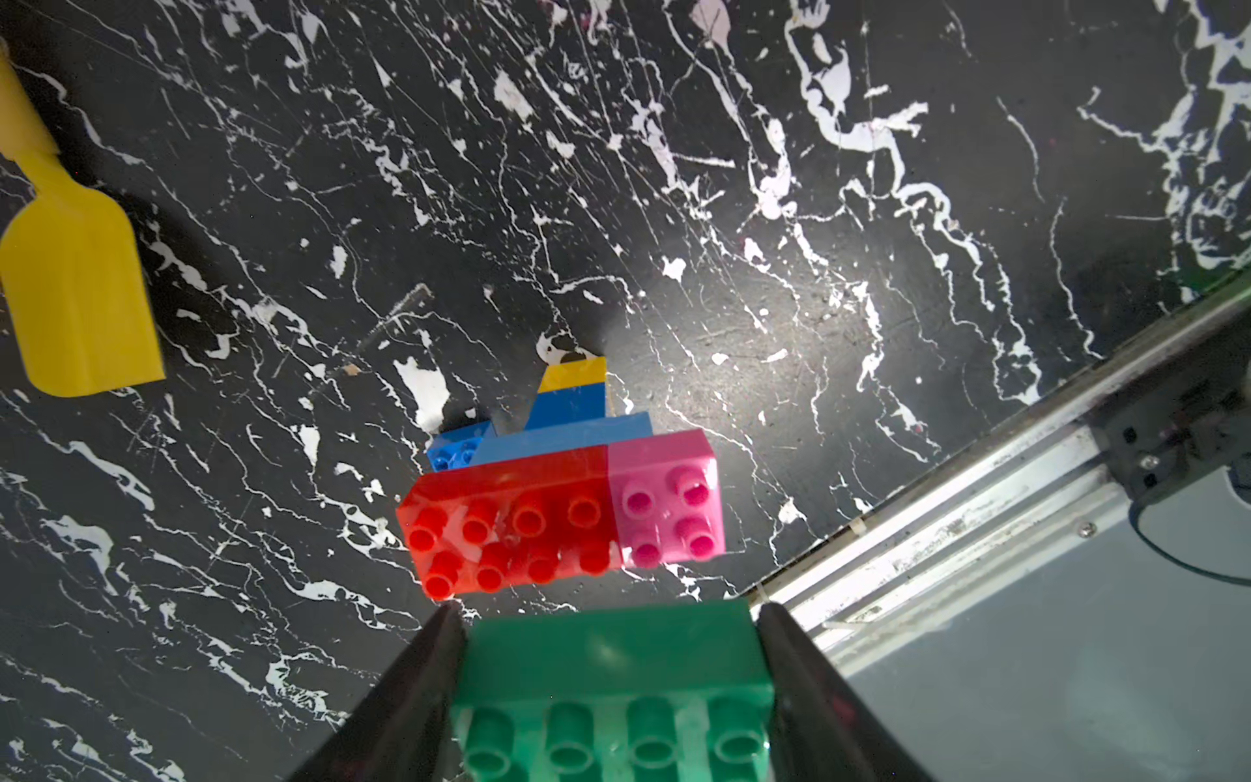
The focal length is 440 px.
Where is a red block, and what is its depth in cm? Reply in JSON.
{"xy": [515, 522], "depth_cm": 12.4}
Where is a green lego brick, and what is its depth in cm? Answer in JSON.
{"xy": [632, 693], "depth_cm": 8.0}
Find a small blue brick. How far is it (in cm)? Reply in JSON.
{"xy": [580, 403], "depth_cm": 17.9}
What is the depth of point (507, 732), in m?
0.081
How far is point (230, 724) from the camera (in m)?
0.313
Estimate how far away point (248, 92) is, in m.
0.193
